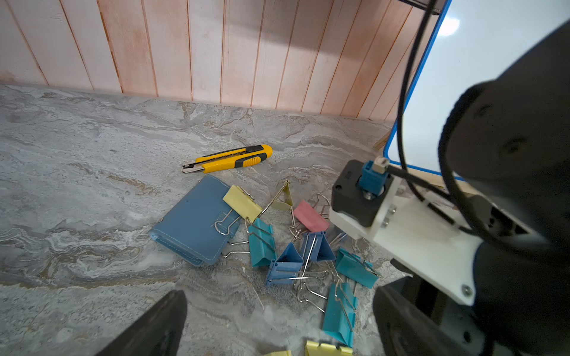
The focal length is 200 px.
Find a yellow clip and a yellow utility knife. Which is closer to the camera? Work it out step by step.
Yellow clip: pixel (242, 201), depth ~ 26.1 cm
Yellow utility knife: pixel (227, 158), depth ~ 32.1 cm
Depths: 26.1 < 32.1
Closer to the camera: yellow clip
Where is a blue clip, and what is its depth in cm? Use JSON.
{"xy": [285, 264], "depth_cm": 20.2}
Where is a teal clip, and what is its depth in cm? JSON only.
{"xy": [339, 311], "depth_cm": 21.5}
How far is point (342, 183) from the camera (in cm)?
13.1
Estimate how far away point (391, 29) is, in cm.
48.5
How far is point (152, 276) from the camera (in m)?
0.209
